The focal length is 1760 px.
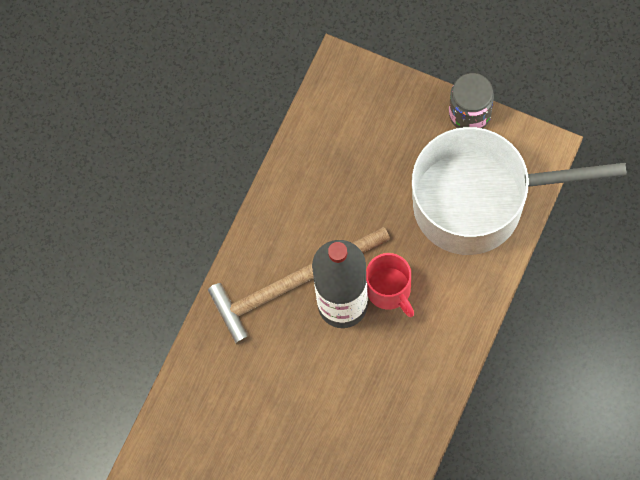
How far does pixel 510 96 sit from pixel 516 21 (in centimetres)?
18.4

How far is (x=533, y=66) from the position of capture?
3.959 m

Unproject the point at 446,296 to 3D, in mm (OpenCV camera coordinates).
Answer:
(222, 99, 3093)

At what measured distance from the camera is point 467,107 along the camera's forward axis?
3.086 m

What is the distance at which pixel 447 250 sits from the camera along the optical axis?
3.114 meters

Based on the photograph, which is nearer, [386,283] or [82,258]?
[386,283]

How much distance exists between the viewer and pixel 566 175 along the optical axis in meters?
3.019

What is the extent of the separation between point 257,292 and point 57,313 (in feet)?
2.867

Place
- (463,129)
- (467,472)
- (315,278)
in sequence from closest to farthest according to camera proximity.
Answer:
(315,278) < (463,129) < (467,472)

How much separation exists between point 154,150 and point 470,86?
1050 mm

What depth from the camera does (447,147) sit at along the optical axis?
10.258ft

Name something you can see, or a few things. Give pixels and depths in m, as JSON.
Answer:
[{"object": "bottle", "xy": [340, 283], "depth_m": 2.848}, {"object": "mug", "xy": [389, 282], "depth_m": 3.100}]

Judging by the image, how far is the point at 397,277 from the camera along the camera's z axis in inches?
122.14

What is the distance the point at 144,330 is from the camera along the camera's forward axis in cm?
380.5

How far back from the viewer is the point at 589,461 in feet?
12.077

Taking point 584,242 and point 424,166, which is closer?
point 424,166

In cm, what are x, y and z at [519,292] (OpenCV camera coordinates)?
(43.0, 11.3, 379.9)

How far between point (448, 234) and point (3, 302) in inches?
48.42
